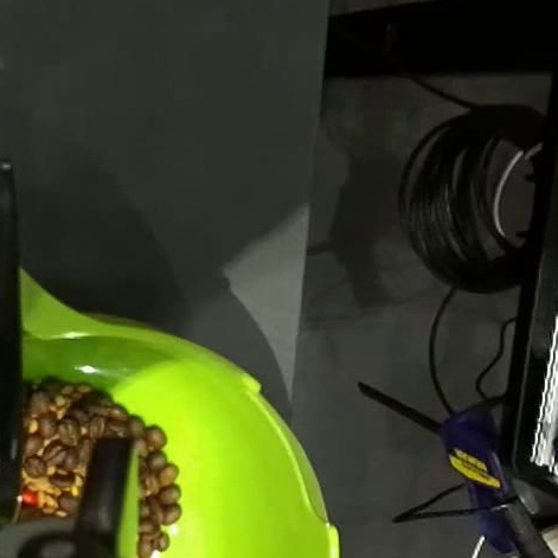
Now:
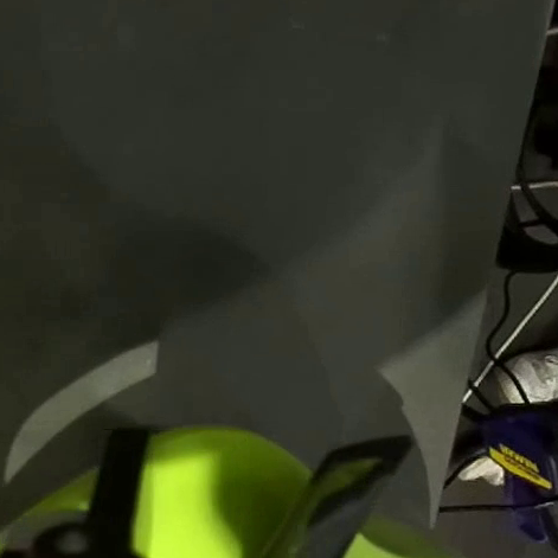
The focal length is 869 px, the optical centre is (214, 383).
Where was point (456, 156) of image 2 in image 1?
[261, 88]
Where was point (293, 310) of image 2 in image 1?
[122, 203]
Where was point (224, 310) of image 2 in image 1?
[58, 195]
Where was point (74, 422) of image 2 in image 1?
out of view
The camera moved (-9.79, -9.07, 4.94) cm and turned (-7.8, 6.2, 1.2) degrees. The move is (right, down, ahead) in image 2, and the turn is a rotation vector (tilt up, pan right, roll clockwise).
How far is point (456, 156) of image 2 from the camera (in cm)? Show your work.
Match in image 1: (261, 88)
Lens distortion: small
Corrected for the turn = (261, 88) rotated by (7.8, -6.2, -1.2) degrees = (159, -51)
Disparity in x = 159 - 456 = -297 px
Pixels from centre = 159 - 214 = -55 px
Depth = (focal length * move right - pixels from centre * move ahead) / disparity = (869 * (-9.79) - (-55) * 4.94) / (-297) = (-8507.51 - (-271.7)) / (-297) = -8235.81 / (-297) = 27.7 cm
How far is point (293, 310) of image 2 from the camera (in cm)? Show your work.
Match in image 1: (122, 203)
Lens distortion: small
Corrected for the turn = (122, 203) rotated by (7.8, -6.2, -1.2) degrees = (14, 74)
Disparity in x = 14 - 293 = -279 px
Pixels from centre = 14 - 214 = -200 px
Depth = (focal length * move right - pixels from centre * move ahead) / disparity = (869 * (-9.79) - (-200) * 4.94) / (-279) = (-8507.51 - (-988)) / (-279) = -7519.51 / (-279) = 27.0 cm
